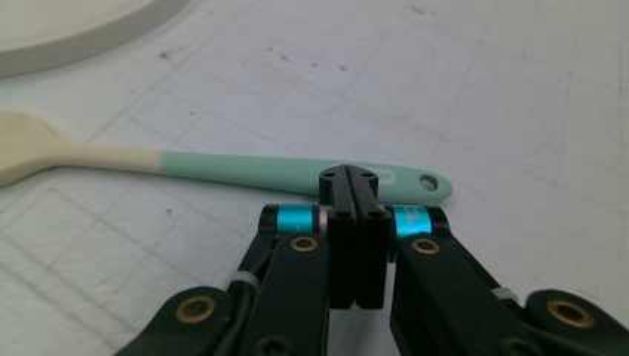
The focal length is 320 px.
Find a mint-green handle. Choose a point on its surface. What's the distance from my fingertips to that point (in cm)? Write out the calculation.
Where the fingertips would meet: at (342, 199), depth: about 11.4 cm
Mint-green handle: at (290, 174), depth: about 10.3 cm
Forward = object depth - fingertip depth = 10.3 - 11.4 = -1.1 cm
Right of the fingertips: about -1.7 cm
Down from the fingertips: about -0.9 cm
Distance = sqrt(forward^2 + right^2 + down^2) = sqrt((-1.1)^2 + (-1.7)^2 + (-0.9)^2) = 2.2 cm
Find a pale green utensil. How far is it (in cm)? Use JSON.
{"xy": [36, 150], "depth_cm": 12.0}
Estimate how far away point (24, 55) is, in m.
0.142
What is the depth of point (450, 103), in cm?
15.1
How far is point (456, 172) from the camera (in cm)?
12.9
